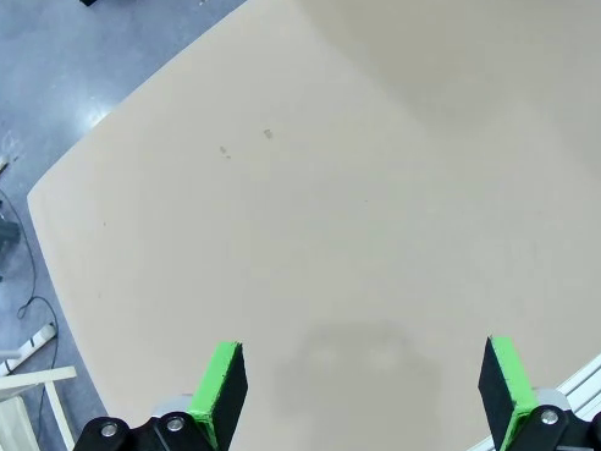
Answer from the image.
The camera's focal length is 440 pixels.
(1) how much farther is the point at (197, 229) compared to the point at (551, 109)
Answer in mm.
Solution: 100 millimetres.
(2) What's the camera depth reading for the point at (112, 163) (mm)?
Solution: 557 millimetres.
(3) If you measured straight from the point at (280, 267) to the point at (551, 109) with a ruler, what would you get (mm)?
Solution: 335 millimetres.
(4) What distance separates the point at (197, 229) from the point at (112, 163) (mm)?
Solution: 170 millimetres.
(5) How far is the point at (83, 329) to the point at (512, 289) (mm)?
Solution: 520 millimetres.
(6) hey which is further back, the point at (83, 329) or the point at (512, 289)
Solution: The point at (83, 329).
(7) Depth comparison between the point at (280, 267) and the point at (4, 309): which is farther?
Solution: The point at (4, 309).
